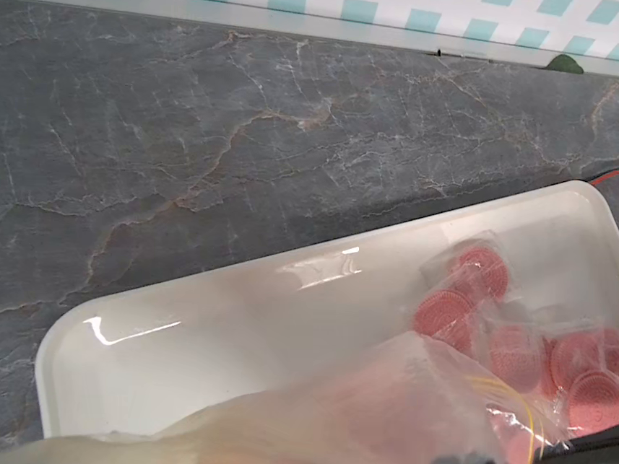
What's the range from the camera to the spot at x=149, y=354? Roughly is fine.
Approx. 31 centimetres.
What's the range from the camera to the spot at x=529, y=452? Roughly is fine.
Approx. 22 centimetres.
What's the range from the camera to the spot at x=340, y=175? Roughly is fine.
Approx. 37 centimetres.
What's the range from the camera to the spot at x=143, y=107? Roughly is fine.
Approx. 36 centimetres.
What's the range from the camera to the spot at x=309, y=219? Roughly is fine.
Approx. 35 centimetres.
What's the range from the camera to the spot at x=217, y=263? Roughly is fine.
Approx. 34 centimetres.
